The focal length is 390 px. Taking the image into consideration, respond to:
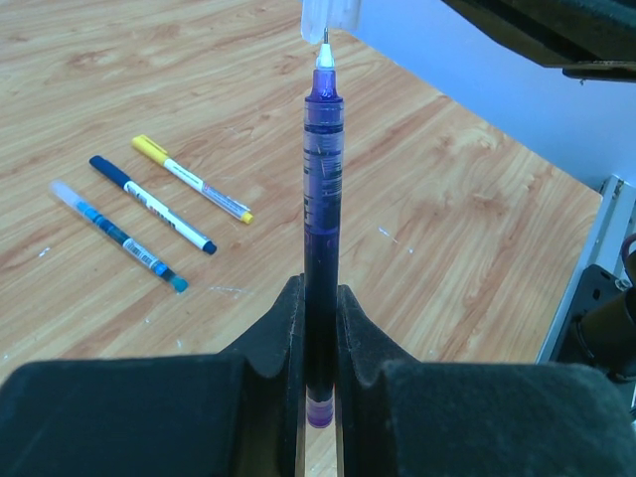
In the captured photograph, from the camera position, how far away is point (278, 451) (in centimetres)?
6.7

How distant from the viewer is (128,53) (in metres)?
0.453

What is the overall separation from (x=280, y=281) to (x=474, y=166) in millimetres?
304

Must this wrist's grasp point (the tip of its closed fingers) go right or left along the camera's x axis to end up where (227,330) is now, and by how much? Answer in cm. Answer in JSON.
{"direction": "left", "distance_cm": 7.2}

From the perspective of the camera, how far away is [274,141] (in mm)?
423

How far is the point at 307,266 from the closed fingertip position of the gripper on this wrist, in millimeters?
45

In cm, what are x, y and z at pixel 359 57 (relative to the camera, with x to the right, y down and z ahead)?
(5.2, -27.6, 57.6)

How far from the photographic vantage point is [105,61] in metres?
0.434

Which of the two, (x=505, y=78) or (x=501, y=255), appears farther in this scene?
(x=505, y=78)

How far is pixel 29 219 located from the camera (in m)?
0.304

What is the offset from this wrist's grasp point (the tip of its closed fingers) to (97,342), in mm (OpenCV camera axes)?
(-155, 50, 115)

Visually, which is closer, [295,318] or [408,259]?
[295,318]

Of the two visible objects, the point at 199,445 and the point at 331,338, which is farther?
the point at 331,338

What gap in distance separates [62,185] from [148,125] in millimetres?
114

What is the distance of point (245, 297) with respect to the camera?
310 mm

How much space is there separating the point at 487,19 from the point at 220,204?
0.934ft

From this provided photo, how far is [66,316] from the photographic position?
0.882 feet

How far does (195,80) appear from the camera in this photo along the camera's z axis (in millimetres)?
452

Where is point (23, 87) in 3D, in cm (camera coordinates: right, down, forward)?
(-29.9, -15.3, 38.2)

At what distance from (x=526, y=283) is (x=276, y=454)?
388 mm

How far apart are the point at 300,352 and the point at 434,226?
0.339 m

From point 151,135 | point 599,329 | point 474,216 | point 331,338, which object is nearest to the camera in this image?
point 331,338

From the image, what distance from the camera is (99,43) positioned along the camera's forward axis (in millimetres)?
450

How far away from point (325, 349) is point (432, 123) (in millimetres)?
471

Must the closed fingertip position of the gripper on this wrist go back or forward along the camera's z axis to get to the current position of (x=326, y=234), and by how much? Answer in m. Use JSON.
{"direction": "back", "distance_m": 0.049}

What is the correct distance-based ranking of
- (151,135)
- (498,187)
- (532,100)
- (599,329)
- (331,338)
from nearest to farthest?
(331,338) → (599,329) → (151,135) → (498,187) → (532,100)

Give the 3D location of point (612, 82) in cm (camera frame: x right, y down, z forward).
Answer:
(36.8, -20.3, 48.9)
